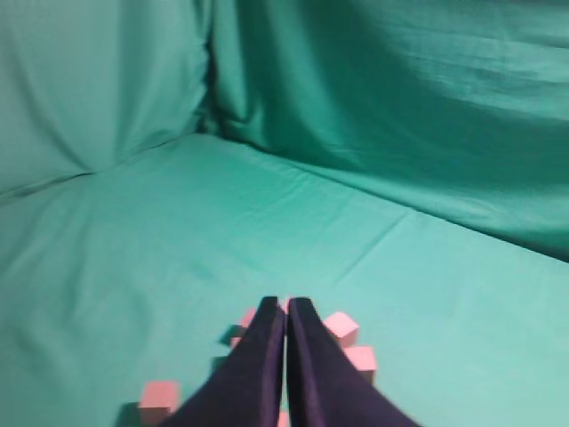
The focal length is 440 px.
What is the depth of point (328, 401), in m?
0.071
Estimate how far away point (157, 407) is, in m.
0.417
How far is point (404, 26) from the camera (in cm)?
70.2
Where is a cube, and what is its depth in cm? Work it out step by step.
Pixel: (344, 329)
Edges: (330, 316), (356, 341)
Size in pixels = √((356 - 330)² + (341 - 316)²) = 36 px
Real size ≈ 4.1 cm
Depth = focal length · real size / size in pixels = 440 · 4.1 / 36 = 50.1 cm
